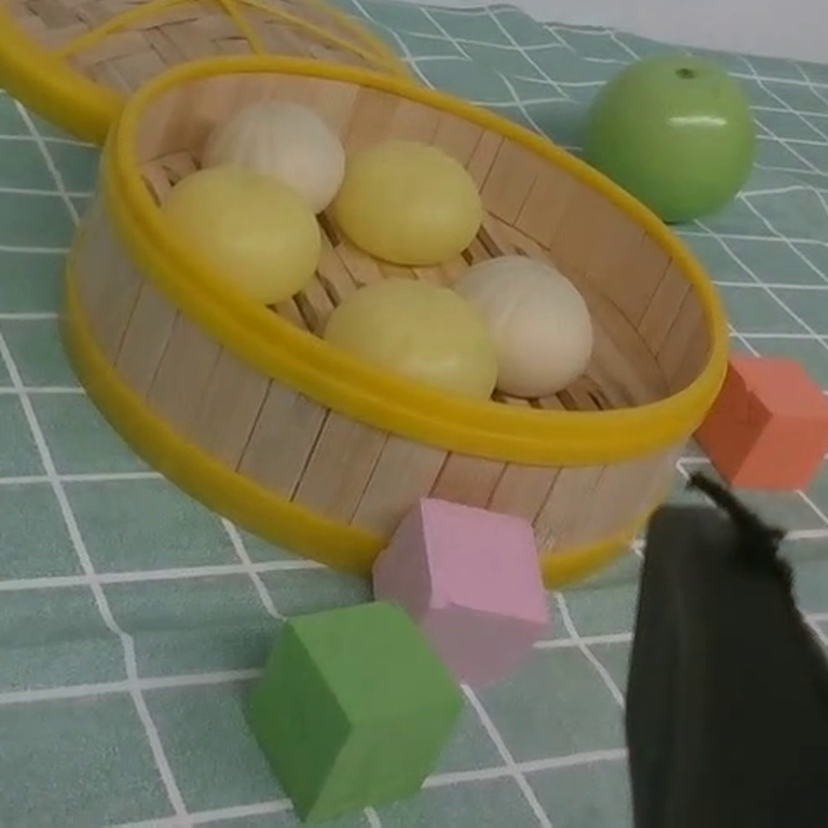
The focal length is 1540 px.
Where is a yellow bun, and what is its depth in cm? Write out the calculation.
Position in the image: (238, 215)
Opposite edges: (188, 177), (312, 279)
Size in pixels = sqrt((312 - 188)**2 + (279 - 177)**2) = 161 px
Real size ~ 5.2 cm
Depth = focal length * real size / size in pixels = 1540 * 5.2 / 161 = 49.7 cm
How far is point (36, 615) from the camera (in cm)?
39.9
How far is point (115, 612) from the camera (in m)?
0.410
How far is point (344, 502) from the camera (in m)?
0.445
